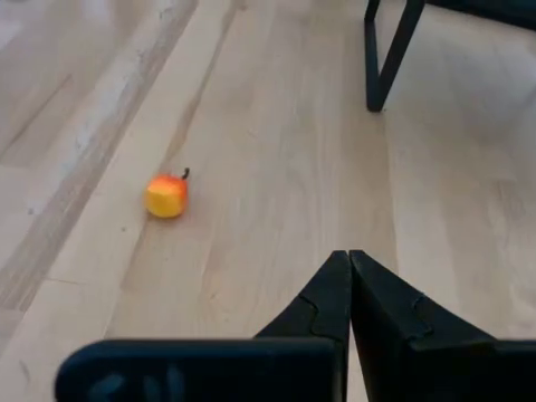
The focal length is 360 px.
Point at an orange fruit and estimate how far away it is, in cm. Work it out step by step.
Position in the image: (166, 195)
Endpoints: (166, 173), (166, 218)
Apparent span = 218 - 173 = 45 px
True span: about 3.2 cm
Distance = focal length * true span / apparent span = 360 * 3.2 / 45 = 25.6 cm
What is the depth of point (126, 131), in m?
0.31
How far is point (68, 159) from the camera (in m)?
0.28
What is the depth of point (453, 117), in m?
0.41
